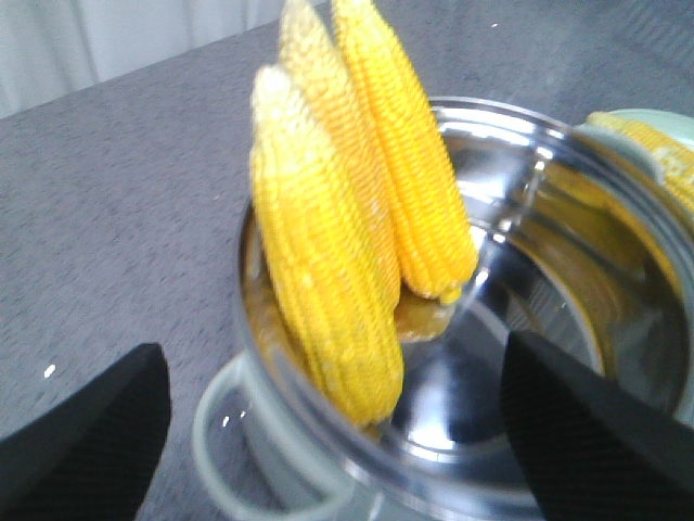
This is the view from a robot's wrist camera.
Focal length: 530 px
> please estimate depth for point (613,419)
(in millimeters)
83 millimeters.
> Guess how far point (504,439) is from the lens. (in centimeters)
30.8 centimeters.
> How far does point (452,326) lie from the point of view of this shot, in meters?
0.358 meters.
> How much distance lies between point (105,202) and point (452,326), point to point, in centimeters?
30.4 centimeters.
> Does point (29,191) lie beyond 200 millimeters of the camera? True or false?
True.
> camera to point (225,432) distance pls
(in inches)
13.4 inches.
